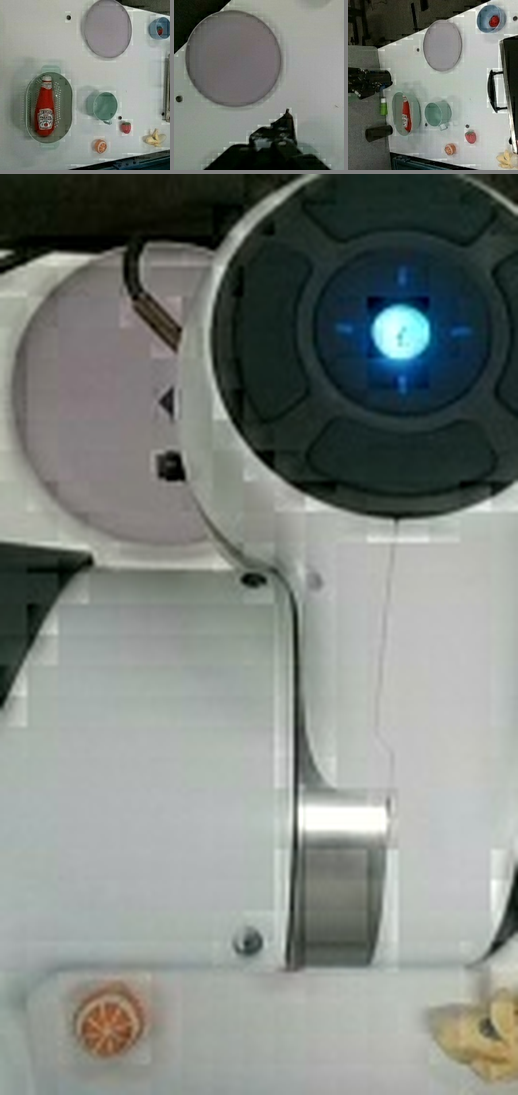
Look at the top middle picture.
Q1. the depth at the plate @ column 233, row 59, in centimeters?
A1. 54.1

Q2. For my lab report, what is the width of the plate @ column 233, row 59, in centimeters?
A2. 23.6

